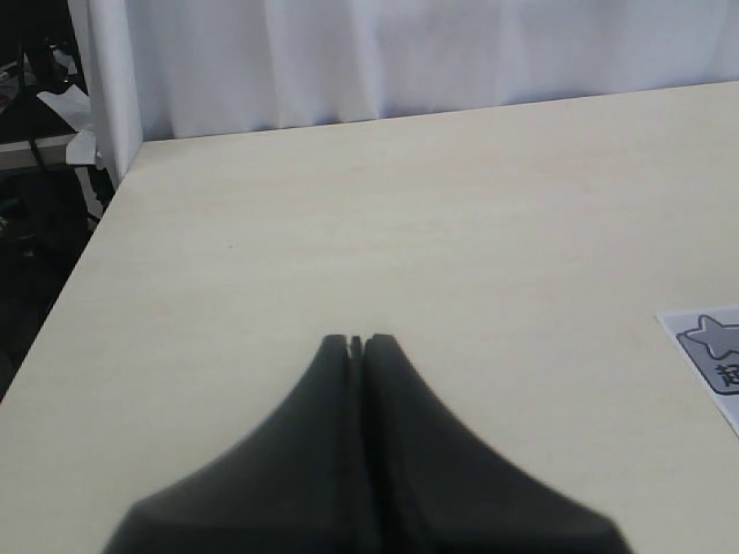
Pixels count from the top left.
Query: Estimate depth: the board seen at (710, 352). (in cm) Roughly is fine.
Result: 34
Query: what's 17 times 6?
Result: 17 times 6 is 102.
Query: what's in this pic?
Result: A mostly empty pale tabletop with a dark gripper at the bottom, part of a printed sheet with a star on the right, and a white curtain behind.
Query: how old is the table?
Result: Can't tell its age from a photo.
